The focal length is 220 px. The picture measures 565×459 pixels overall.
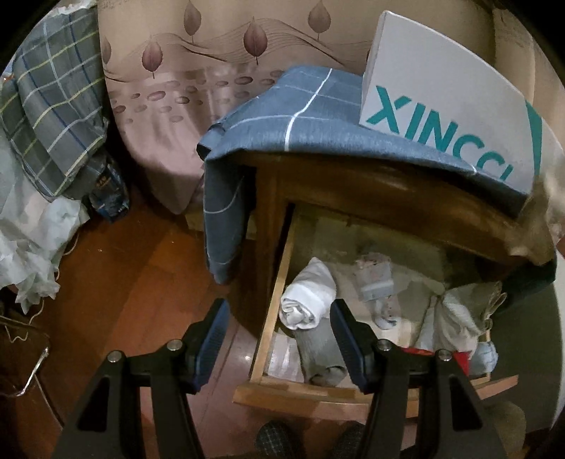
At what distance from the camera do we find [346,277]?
340 millimetres

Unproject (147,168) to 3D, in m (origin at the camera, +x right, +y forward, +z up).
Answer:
(-0.384, 0.524, 0.213)

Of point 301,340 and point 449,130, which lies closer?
point 449,130

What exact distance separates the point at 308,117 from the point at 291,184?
0.237ft

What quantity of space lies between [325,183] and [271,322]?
0.514ft

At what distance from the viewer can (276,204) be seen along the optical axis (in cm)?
24.6

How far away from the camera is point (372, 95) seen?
0.145 metres

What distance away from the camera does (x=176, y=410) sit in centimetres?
4.4

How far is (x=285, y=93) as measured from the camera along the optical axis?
206mm

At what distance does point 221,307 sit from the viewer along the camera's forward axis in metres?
0.102

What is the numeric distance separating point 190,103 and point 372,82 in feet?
1.582

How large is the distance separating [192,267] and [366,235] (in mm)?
502

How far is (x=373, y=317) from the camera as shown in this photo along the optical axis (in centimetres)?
30.2

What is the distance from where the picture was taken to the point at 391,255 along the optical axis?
1.202 ft

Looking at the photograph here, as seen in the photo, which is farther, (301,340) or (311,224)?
(311,224)

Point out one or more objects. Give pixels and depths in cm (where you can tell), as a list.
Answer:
- white rolled cloth [310,297]: 24.4 cm
- white box [441,95]
- grey roll [317,353]: 23.3 cm
- pulled-out drawer [272,304]
- blue checked cloth [299,117]: 16.0 cm

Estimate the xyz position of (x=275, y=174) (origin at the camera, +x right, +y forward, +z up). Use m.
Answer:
(-0.003, 0.208, 0.066)

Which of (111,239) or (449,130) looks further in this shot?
(111,239)
